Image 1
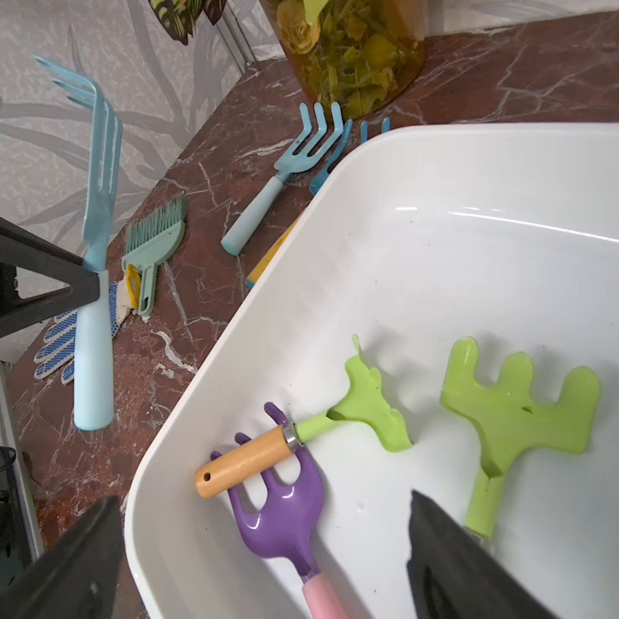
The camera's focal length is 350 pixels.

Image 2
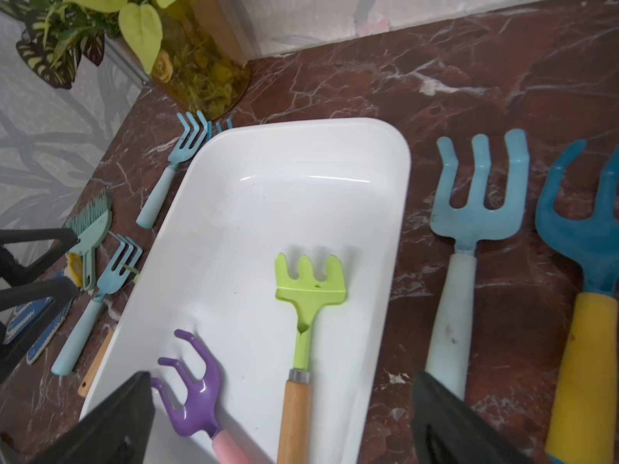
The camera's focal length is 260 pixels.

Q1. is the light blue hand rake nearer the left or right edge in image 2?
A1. Right.

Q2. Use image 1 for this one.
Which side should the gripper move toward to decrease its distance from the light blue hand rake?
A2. Left.

